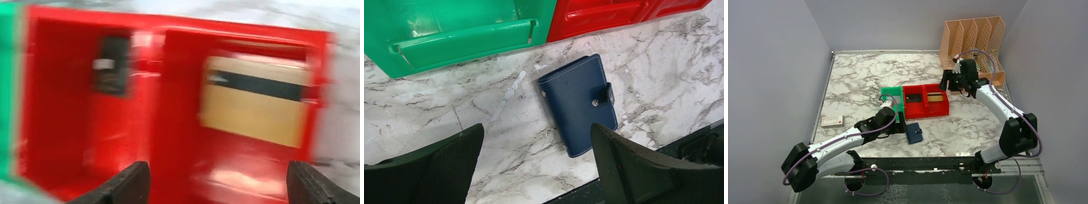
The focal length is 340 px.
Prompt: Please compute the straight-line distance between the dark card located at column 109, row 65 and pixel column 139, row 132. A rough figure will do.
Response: 12 cm

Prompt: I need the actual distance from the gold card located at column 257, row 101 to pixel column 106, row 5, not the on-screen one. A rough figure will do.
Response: 19 cm

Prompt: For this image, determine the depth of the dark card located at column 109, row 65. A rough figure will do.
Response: 35 cm

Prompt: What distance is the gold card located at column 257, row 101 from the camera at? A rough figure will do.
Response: 27 cm

